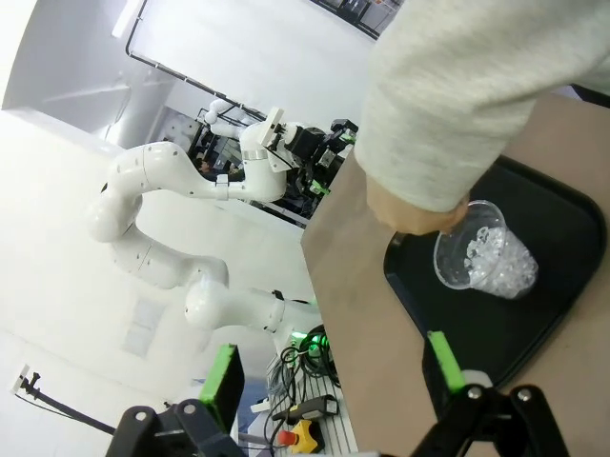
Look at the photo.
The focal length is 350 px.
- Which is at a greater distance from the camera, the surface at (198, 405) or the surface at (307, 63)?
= surface at (307, 63)
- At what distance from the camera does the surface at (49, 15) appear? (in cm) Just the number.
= 152.7
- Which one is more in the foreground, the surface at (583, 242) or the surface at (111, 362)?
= surface at (583, 242)
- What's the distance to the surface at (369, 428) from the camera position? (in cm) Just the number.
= 50.5
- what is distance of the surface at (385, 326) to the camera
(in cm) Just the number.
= 59.7
